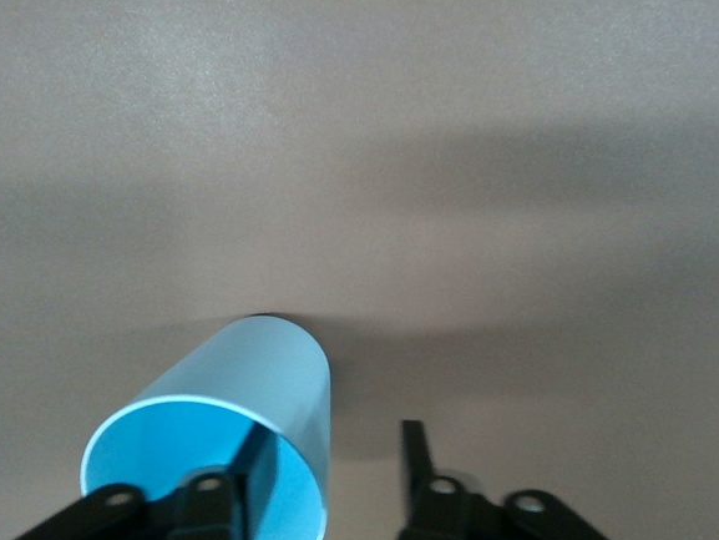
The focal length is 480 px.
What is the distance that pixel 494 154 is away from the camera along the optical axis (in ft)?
0.62

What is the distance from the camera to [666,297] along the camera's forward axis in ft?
0.67

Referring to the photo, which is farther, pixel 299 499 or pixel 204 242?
pixel 204 242

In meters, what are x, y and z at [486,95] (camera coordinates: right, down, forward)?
(0.048, -0.066, 0.184)

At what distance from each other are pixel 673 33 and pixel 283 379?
0.613 ft

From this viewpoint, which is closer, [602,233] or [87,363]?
[602,233]

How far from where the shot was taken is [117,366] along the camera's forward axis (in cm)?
22.7

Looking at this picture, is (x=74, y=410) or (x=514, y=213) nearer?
(x=514, y=213)

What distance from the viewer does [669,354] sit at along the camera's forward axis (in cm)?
21.3

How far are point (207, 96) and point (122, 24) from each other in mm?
39

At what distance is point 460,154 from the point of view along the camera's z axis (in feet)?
0.63

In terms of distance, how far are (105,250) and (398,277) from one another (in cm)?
12.7

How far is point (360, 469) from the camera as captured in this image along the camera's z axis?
23.9 cm

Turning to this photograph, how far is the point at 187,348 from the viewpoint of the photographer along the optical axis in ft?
0.73

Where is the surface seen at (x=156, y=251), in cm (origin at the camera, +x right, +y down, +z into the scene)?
(-8.7, -0.8, 20.9)

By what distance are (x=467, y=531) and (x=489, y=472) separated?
151 mm

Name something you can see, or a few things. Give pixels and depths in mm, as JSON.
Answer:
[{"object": "brown desk", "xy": [489, 165], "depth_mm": 192}]

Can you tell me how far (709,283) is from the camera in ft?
0.66
